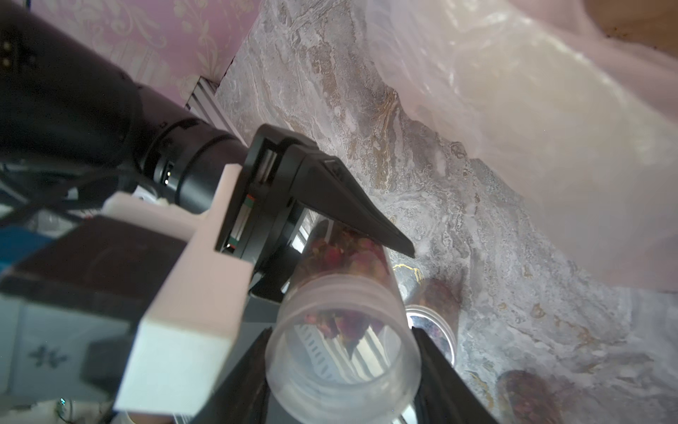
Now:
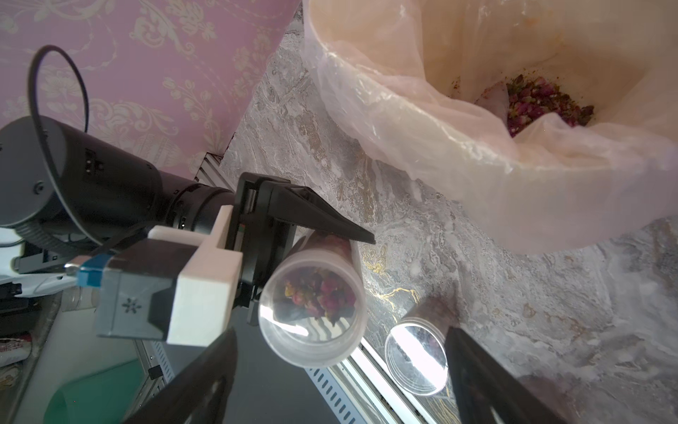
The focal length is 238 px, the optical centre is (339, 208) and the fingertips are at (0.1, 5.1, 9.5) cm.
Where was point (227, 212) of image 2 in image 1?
[233, 177]
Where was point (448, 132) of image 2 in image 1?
[627, 102]
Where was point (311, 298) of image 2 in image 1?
[327, 319]
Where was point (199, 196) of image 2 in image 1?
[196, 139]
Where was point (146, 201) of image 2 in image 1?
[118, 128]
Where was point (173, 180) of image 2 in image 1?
[160, 104]
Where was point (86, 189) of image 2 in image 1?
[3, 97]
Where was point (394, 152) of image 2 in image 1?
[471, 119]
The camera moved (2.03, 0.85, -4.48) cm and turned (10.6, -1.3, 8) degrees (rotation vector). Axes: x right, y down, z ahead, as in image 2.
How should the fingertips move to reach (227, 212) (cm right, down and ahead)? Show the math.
Same point in image 1: (233, 177)
Lens distortion: small, but non-square pixels can throw off triangulation
Estimated depth ≈ 15.7 cm
Right of the camera = (x − centre x) × depth ÷ focal length = (227 − 339) × 15.7 ÷ 238 = -7.4 cm
Down from the camera = (y − centre y) × depth ÷ focal length = (212 − 208) × 15.7 ÷ 238 = 0.3 cm
Offset = (right, down, depth) − fingertips = (-7.4, 0.3, 15.7) − (0.1, 5.1, 9.5) = (-7.5, -4.8, 6.2) cm
Between the fingers? no
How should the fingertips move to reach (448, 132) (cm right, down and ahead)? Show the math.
Same point in image 1: (627, 102)
Lens distortion: small
Corrected for the turn = (627, 102) rotated by (-10.6, 1.3, -8) degrees = (604, 113)
Disparity in x = 604 − 448 = 156 px
Pixels from centre = 604 − 339 = 265 px
Depth = (focal length × move right − pixels from centre × move ahead) ÷ disparity = (238 × 2.03 − 265 × (-4.48)) ÷ 156 = (483.14 − (-1187.2)) ÷ 156 = 1670.34 ÷ 156 = 10.7 cm
Right of the camera ≈ 4.9 cm
Down from the camera ≈ -3.2 cm
Offset = (right, down, depth) − fingertips = (4.9, -3.2, 10.7) − (0.1, 5.1, 9.5) = (4.8, -8.3, 1.2) cm
Between the fingers? no
